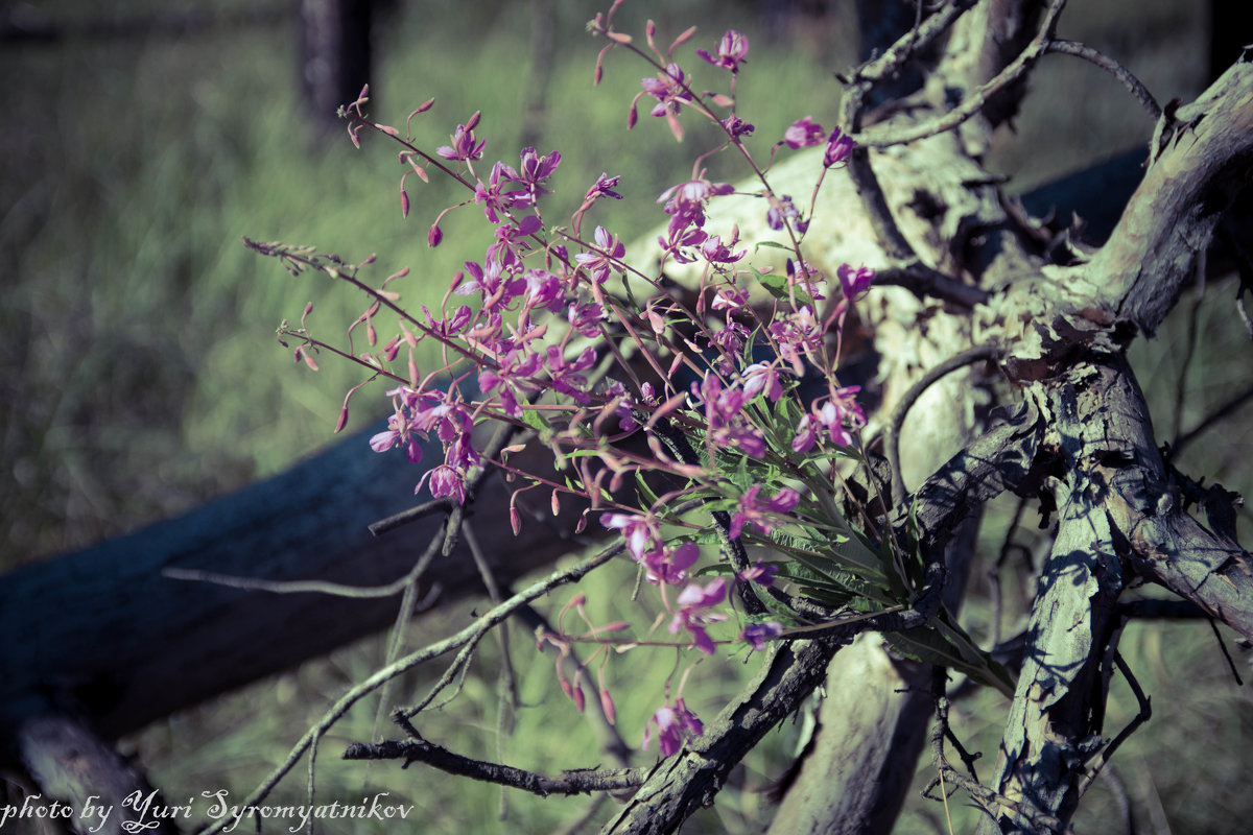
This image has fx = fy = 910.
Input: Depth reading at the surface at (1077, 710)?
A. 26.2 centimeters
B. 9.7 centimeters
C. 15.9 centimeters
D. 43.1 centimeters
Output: D. 43.1 centimeters
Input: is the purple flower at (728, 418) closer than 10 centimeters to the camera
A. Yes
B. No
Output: B. No
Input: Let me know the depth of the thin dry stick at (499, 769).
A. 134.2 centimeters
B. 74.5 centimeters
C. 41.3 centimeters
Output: C. 41.3 centimeters
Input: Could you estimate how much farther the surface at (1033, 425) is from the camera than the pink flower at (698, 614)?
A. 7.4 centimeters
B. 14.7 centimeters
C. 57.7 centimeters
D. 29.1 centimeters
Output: B. 14.7 centimeters
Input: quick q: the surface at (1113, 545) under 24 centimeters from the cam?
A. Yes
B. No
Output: B. No
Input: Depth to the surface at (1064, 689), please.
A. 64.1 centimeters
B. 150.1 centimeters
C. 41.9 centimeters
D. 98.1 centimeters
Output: C. 41.9 centimeters
